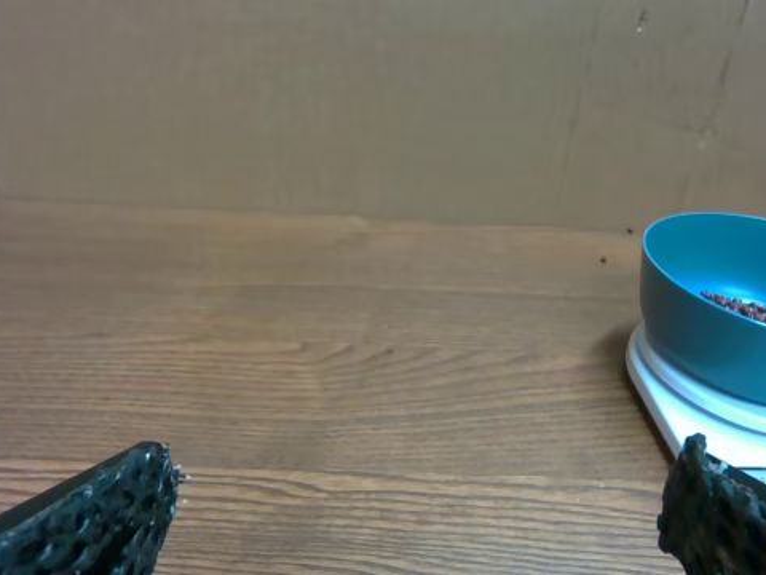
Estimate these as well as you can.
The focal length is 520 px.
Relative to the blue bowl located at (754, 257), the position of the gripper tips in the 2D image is lower.
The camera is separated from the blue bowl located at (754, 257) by 0.40 m.
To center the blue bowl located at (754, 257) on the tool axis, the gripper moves 0.25 m right and 0.08 m down.
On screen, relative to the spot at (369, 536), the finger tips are higher.
